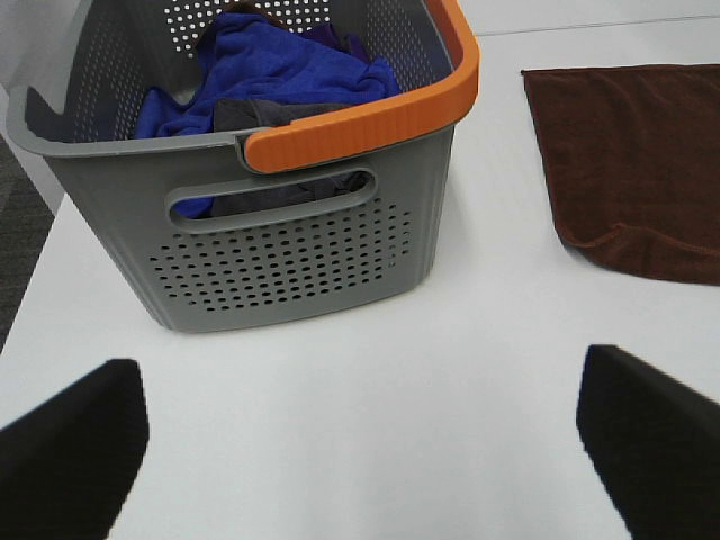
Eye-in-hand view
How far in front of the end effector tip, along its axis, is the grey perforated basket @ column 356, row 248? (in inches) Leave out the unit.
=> 9.7
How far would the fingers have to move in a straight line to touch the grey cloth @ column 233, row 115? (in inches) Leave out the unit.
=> 16.5
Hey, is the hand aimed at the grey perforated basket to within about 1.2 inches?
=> No
